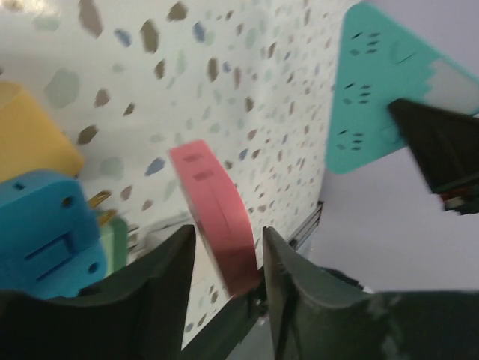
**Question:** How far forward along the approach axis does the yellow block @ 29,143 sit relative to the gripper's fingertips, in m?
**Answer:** 0.010 metres

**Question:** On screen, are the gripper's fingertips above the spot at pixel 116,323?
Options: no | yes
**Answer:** yes

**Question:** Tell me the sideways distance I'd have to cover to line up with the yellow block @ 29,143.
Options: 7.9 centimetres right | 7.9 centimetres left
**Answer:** 7.9 centimetres left

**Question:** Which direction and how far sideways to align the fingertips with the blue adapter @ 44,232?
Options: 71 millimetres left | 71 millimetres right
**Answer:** 71 millimetres left

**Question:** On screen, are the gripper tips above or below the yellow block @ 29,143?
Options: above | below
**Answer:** below

